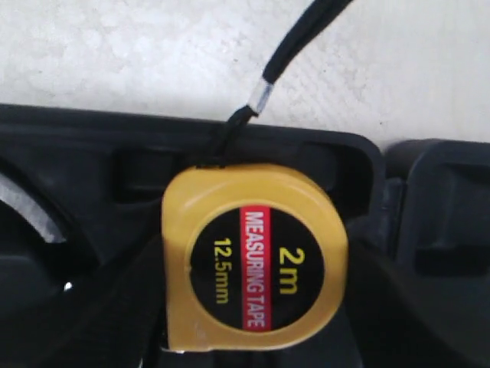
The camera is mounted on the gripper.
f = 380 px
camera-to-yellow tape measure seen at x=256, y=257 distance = 11.4 cm
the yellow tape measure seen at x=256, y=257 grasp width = 5.5 cm
